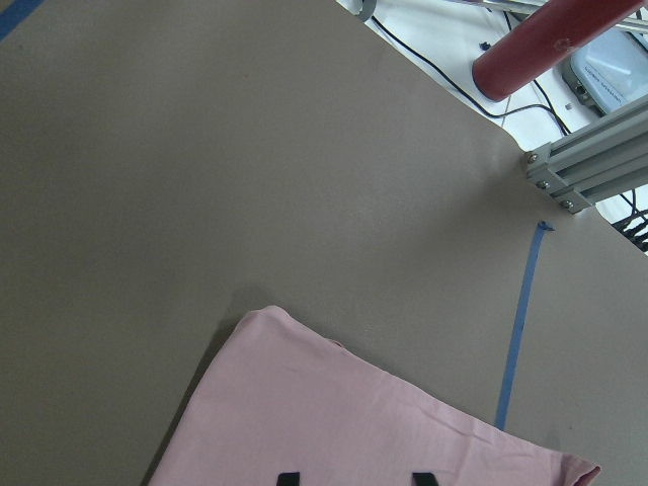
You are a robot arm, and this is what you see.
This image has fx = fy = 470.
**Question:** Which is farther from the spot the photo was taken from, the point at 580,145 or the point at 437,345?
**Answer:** the point at 580,145

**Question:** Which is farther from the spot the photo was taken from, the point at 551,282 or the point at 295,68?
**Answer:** the point at 551,282

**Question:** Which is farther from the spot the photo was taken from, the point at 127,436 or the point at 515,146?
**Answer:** the point at 515,146

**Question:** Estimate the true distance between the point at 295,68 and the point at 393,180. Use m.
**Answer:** 0.109 metres

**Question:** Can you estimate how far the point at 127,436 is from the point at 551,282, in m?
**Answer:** 0.345 metres

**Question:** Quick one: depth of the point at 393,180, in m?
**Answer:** 0.354 metres

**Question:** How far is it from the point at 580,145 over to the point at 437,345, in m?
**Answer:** 0.205 metres

